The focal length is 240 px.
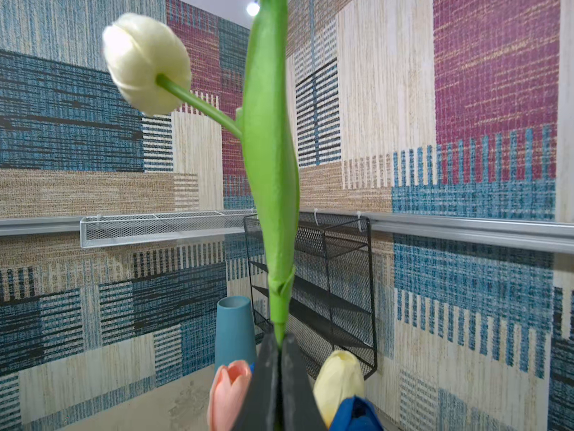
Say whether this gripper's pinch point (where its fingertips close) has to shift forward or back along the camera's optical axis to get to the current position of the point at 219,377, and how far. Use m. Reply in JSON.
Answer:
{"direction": "forward", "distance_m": 0.059}

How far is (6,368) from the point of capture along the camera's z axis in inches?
19.05

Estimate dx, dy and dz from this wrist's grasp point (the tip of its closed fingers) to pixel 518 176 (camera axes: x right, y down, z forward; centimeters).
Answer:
(31.2, -9.9, 23.8)

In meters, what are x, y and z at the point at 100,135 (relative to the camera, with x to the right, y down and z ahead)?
(-0.439, -0.175, 0.552)

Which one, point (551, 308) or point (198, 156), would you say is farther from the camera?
point (198, 156)

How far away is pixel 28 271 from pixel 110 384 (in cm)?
31.6

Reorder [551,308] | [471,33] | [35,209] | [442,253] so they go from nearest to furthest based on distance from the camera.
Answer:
[551,308], [471,33], [442,253], [35,209]

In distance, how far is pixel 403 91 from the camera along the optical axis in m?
0.44

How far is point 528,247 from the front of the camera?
0.29 meters

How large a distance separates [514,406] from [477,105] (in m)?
0.41

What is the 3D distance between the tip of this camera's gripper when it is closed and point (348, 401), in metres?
0.07

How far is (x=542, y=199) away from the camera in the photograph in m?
0.32

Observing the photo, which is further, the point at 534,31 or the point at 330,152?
the point at 330,152

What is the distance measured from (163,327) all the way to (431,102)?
0.78m

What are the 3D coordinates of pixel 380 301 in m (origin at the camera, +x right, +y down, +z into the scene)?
(0.198, 0.172, 0.529)

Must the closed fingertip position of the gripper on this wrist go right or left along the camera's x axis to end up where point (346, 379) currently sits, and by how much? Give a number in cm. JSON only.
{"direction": "right", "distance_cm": 4.2}

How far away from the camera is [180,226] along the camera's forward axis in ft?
2.08

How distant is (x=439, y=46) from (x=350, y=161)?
0.767 feet

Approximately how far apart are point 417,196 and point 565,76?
21.3 cm

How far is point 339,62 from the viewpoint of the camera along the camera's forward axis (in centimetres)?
54.3

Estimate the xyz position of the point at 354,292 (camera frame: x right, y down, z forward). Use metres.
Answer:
(0.157, 0.171, 0.580)

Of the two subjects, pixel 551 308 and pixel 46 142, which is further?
pixel 46 142

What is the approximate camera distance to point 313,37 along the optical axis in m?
0.60

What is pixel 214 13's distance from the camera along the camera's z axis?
27.21 inches

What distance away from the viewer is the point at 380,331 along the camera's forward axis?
531mm

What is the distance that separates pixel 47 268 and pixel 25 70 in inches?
15.24

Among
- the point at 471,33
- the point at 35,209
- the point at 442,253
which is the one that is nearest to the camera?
the point at 471,33
